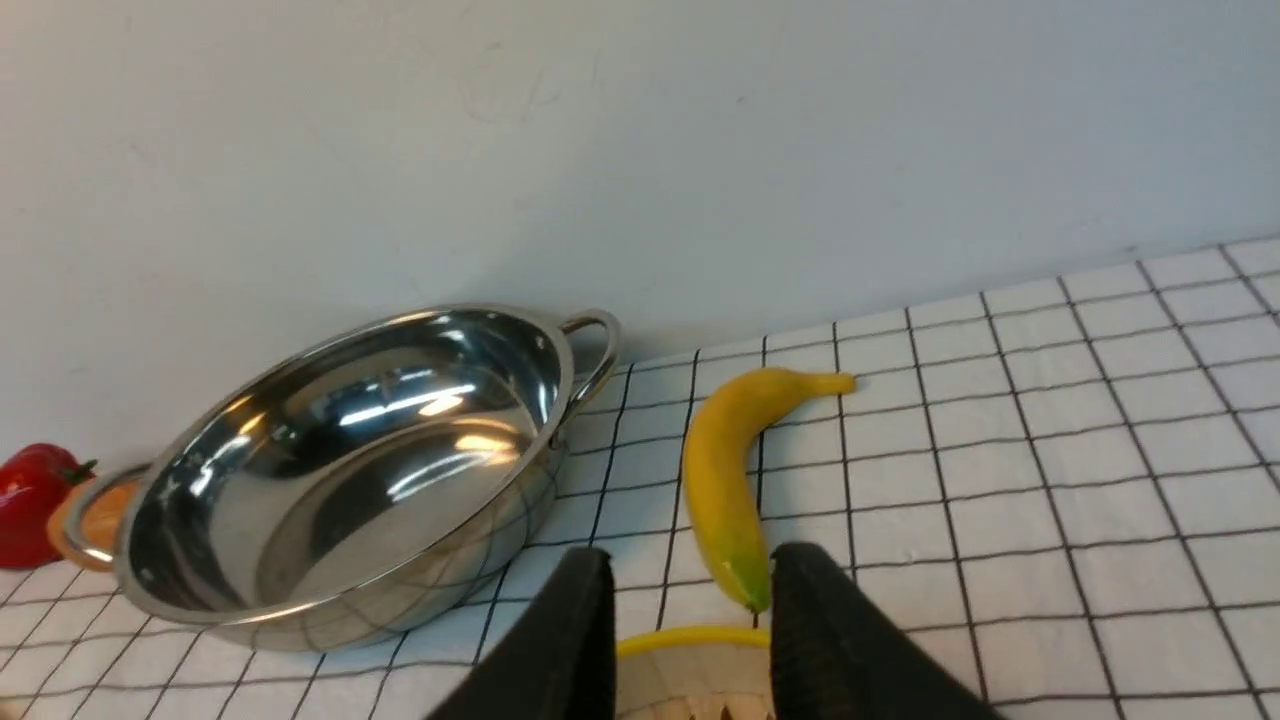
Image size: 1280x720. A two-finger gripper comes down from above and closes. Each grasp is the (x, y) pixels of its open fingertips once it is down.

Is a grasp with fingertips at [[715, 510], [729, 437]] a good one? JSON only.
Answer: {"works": false, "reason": "too_narrow"}

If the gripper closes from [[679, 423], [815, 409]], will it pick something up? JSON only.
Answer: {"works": false, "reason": "slips"}

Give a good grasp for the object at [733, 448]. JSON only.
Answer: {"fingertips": [[673, 472], [774, 471]]}

